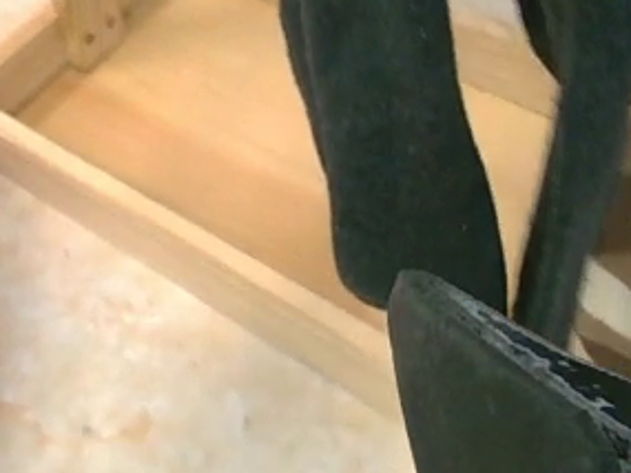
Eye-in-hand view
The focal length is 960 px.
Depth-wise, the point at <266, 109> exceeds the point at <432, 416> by 19.3 in.
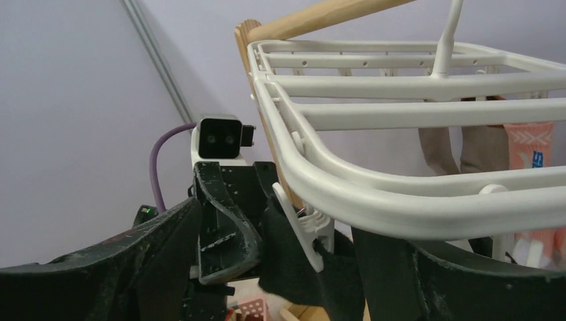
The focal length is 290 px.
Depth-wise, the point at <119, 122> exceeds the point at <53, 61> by 4.9 in.
